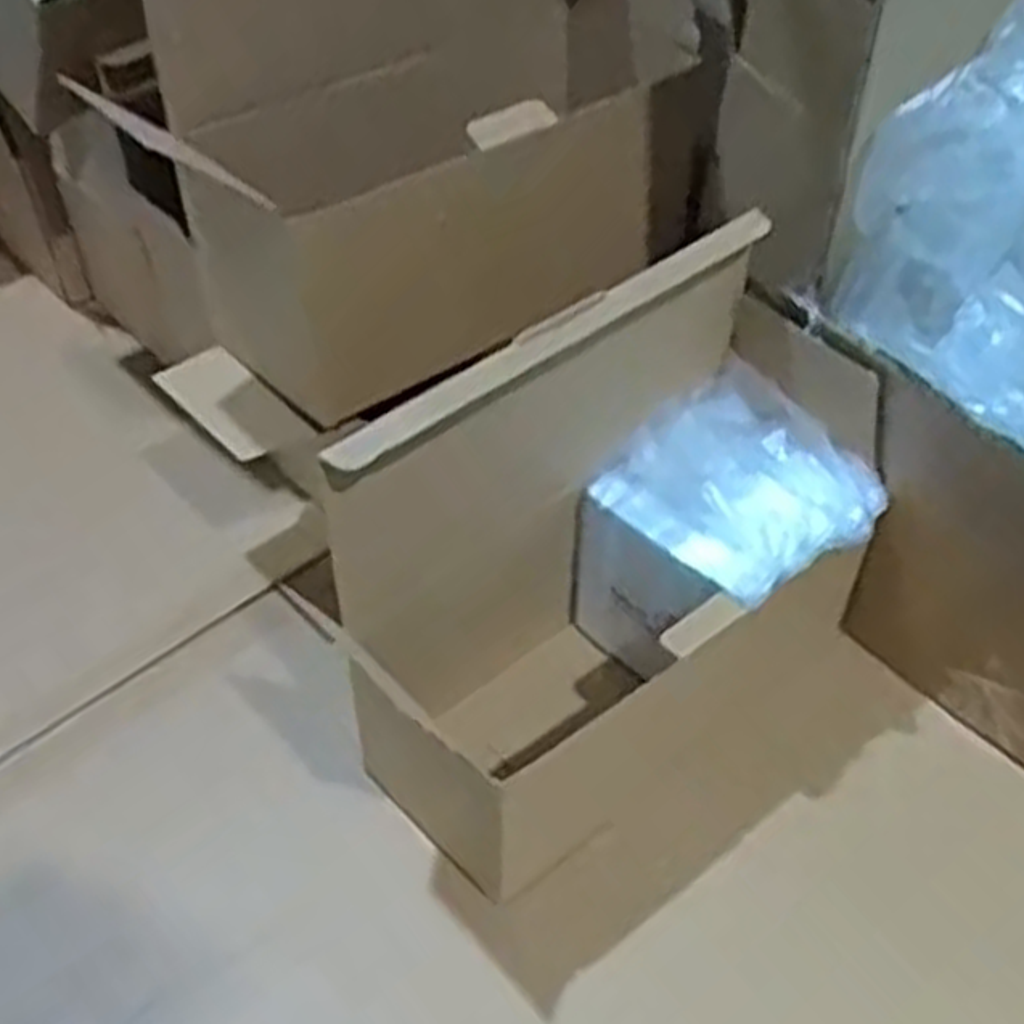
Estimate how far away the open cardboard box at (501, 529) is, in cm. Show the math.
Edges: (356, 726), (867, 368)
Physical size ≈ 25.1 cm
Size in the image = √((867 - 356)² + (726 - 368)²) = 624 px
Focal length ≈ 1220 px
Depth = focal length × physical size / size in the image = 1220 × 25.1 / 624 = 49.1 cm
